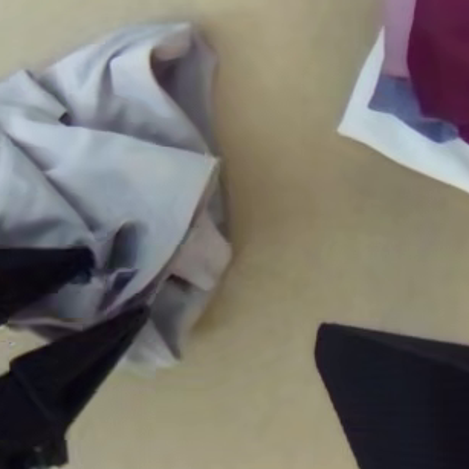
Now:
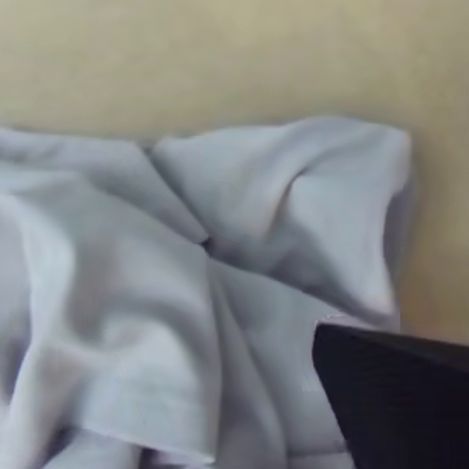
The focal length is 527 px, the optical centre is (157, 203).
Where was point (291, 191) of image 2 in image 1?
[109, 71]
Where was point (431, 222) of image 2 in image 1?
[231, 77]
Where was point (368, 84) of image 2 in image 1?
[175, 4]
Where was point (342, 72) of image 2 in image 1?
[158, 1]
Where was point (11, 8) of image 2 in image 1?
out of view
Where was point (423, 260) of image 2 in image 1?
[230, 102]
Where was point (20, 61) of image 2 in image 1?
out of view
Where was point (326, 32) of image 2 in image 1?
out of view
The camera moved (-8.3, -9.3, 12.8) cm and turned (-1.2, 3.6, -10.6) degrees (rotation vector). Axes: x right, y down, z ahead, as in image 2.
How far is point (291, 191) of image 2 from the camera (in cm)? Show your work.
Match in image 1: (109, 71)
Lens distortion: small
Without the rotation = (109, 71) rotated by (1.2, -3.6, 10.6) degrees = (102, 49)
Shift in x = 102 - 291 = -189 px
Pixels from centre = 102 - 157 = -55 px
Depth = (focal length * move right - pixels from centre * move ahead) / shift = (527 * (-8.3) - (-55) * 12.8) / (-189) = (-4374.1 - (-704)) / (-189) = -3670.1 / (-189) = 19.4 cm
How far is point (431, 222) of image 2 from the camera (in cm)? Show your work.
Match in image 1: (231, 77)
Lens distortion: too large to triangulate
Depth by eye: about 22.0 cm
